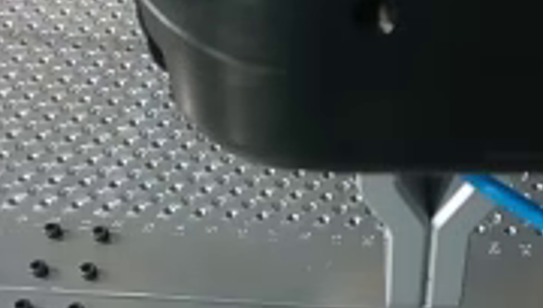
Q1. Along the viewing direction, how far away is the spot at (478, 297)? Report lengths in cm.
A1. ~53.6cm.

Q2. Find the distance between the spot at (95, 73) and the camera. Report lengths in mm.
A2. ~700mm.

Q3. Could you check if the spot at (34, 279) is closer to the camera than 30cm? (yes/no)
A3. No.

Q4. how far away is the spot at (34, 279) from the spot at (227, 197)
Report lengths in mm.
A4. ~129mm.

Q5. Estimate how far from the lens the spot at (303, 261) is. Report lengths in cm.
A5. ~56.2cm.

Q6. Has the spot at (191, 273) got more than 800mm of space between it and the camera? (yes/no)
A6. No.

